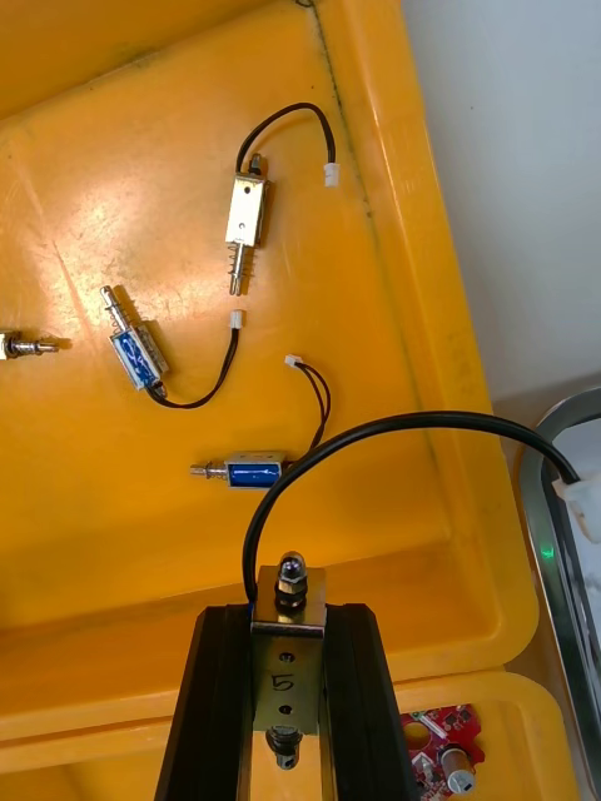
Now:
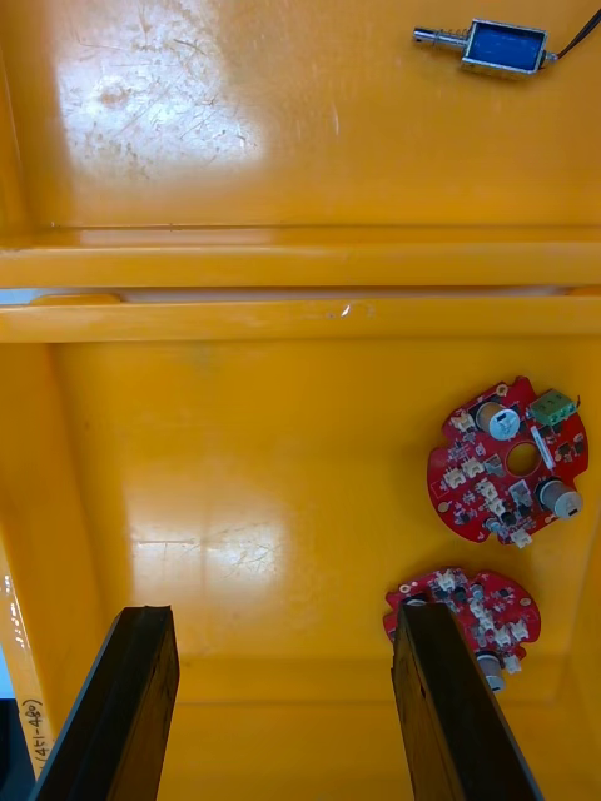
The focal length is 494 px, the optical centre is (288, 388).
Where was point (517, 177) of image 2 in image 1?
[315, 534]
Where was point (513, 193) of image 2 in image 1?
[317, 545]
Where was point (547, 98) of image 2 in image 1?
[313, 479]
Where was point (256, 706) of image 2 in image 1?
out of view
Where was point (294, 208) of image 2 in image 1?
[157, 588]
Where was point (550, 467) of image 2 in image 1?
[442, 738]
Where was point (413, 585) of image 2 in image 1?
out of view
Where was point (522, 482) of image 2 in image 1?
[422, 754]
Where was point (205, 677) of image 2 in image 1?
out of view
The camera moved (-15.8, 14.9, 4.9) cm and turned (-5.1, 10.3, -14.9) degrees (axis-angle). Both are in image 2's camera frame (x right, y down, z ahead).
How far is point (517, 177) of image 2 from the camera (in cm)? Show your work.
In image 1: (315, 534)
Lens distortion: small
Corrected for the turn = (315, 534) rotated by (5.1, -10.3, 14.9) degrees = (195, 480)
Shift in x = 195 - 517 = -322 px
Pixels from centre = 195 - 288 = -93 px
Depth = (focal length × move right - pixels from centre × move ahead) / shift = (494 × (-15.8) - (-93) × 4.9) / (-322) = (-7805.2 - (-455.7)) / (-322) = -7349.5 / (-322) = 22.8 cm
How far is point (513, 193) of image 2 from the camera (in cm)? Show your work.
In image 1: (317, 545)
Lens distortion: small
Corrected for the turn = (317, 545) rotated by (5.1, -10.3, 14.9) degrees = (194, 490)
Shift in x = 194 - 513 = -319 px
Pixels from centre = 194 - 288 = -94 px
Depth = (focal length × move right - pixels from centre × move ahead) / shift = (494 × (-15.8) - (-94) × 4.9) / (-319) = (-7805.2 - (-460.6)) / (-319) = -7344.6 / (-319) = 23.0 cm
